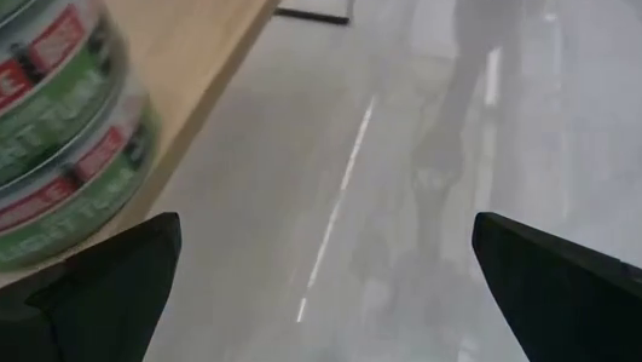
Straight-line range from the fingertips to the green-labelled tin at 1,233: 9 cm.
